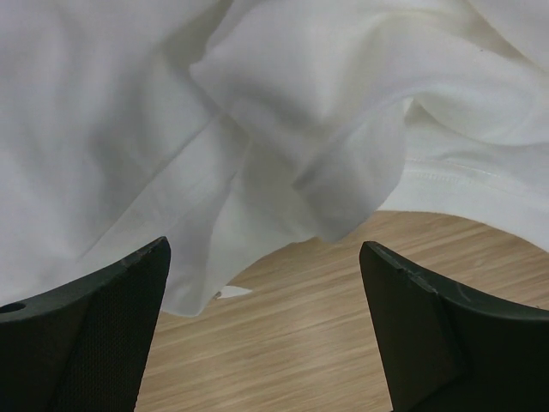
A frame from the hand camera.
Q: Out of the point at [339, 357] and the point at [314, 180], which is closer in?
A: The point at [314, 180].
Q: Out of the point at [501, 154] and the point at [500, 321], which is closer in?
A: The point at [500, 321].
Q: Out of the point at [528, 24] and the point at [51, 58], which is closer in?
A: The point at [528, 24].
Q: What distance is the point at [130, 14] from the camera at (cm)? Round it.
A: 13 centimeters.
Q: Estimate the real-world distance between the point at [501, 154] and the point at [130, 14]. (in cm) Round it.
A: 19 centimeters.
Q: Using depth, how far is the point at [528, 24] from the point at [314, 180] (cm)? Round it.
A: 9 centimeters.
